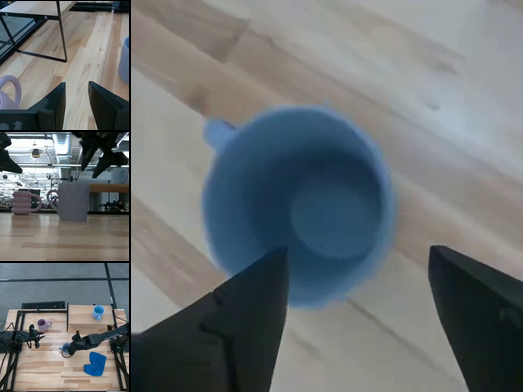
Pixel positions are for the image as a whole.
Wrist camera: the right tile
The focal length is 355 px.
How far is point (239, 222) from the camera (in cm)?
18.0
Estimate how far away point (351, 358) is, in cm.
23.8
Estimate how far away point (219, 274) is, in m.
0.269
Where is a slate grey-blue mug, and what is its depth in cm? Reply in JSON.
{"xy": [297, 202], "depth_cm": 24.9}
